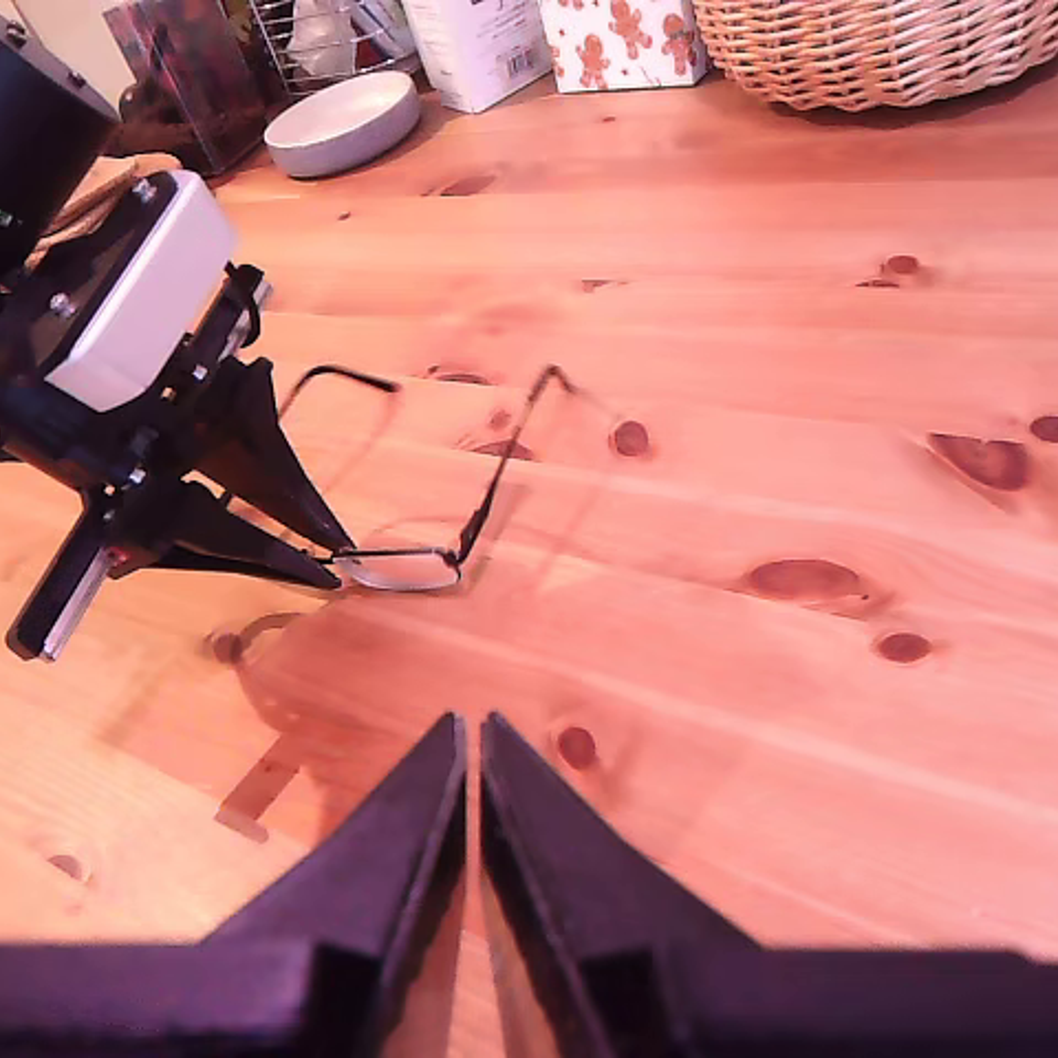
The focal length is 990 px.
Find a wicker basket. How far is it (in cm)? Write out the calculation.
Location: (801, 54)
Edge pixels: (710, 55), (1054, 55)
Apparent size = 1054 - 710 = 344 px
True size ~ 18.5 cm
Depth = focal length * true size / apparent size = 990 * 18.5 / 344 = 53.2 cm
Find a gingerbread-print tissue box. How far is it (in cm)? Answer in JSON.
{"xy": [605, 42], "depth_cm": 69.3}
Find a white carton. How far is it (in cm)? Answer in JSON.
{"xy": [481, 49], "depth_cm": 74.7}
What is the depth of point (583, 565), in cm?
37.6
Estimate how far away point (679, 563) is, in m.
0.361
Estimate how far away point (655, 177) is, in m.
0.595
